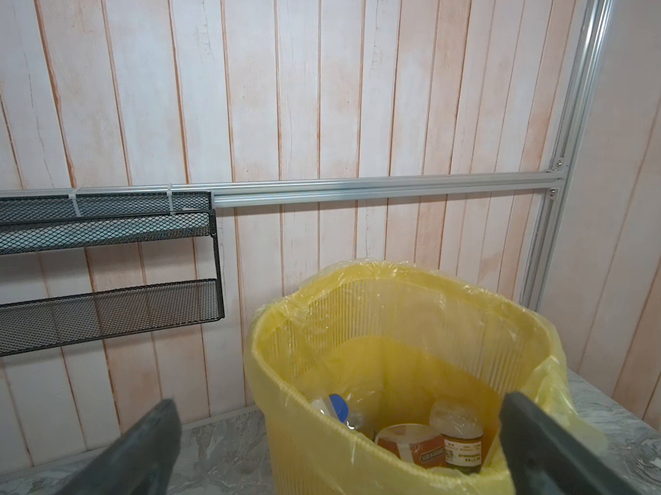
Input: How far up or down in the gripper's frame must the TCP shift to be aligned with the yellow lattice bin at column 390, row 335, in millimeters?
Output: 238 down
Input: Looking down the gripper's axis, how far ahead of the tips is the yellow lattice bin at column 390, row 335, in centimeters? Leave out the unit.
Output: 26.9
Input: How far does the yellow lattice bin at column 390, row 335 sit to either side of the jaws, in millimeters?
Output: 66 to the right
